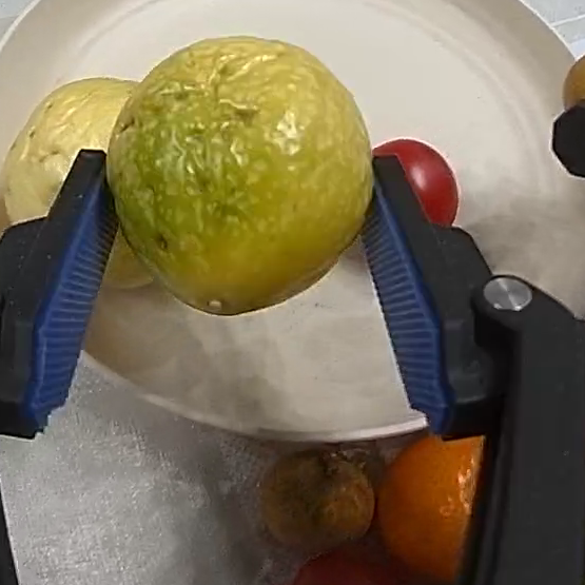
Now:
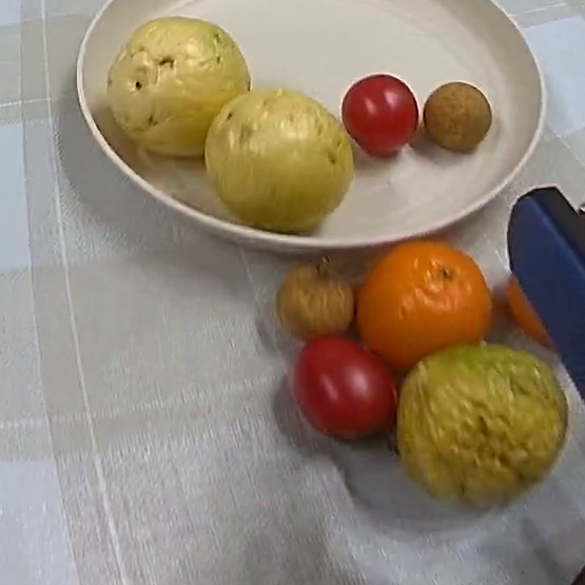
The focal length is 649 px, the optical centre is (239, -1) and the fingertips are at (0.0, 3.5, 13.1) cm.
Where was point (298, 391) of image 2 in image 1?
out of view
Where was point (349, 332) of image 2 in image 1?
[367, 542]
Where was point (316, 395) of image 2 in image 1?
out of view
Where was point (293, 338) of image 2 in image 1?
[292, 551]
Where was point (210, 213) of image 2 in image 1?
[157, 389]
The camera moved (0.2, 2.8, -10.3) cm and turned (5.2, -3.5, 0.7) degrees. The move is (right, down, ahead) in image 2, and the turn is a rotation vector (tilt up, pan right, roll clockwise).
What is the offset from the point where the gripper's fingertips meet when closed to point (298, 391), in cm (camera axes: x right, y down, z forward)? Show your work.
Same point in image 1: out of view, so can't triangulate
Estimated depth: about 19.1 cm
Right of the camera: about 2.0 cm
Down from the camera: about 13.4 cm
Offset = (right, down, depth) - fingertips = (2.0, 13.4, 19.1) - (0.0, 3.5, 13.1) = (2.0, 9.9, 6.0) cm
Would closing now pinch that exact spot? no
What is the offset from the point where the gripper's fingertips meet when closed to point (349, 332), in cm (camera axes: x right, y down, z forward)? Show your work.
Same point in image 1: (367, 542)
Lens distortion: too large to triangulate
Estimated depth: about 21.5 cm
Right of the camera: about 4.1 cm
Down from the camera: about 12.4 cm
Offset = (right, down, depth) - fingertips = (4.1, 12.4, 21.5) - (0.0, 3.5, 13.1) = (4.1, 8.9, 8.4) cm
Would closing now pinch that exact spot? no
